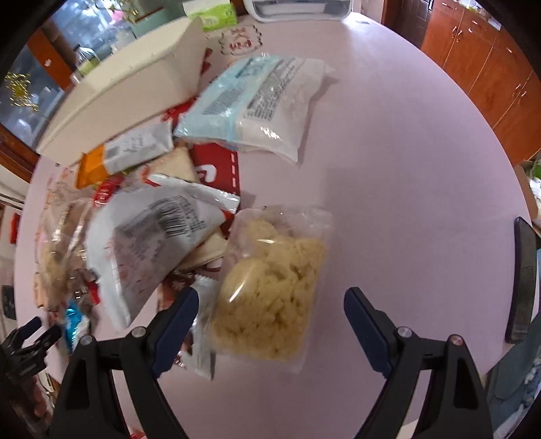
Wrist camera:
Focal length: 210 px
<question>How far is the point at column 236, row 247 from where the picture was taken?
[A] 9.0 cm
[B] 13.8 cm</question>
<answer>[B]</answer>
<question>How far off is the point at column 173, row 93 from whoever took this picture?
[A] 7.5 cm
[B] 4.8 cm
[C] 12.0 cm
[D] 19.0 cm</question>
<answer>[D]</answer>
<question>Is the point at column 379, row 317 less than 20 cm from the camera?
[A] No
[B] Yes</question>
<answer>[B]</answer>
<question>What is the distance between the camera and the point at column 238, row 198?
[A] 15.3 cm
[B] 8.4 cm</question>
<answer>[A]</answer>
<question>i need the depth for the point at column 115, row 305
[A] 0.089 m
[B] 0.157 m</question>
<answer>[A]</answer>
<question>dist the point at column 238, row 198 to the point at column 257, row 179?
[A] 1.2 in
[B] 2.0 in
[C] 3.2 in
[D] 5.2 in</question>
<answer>[A]</answer>
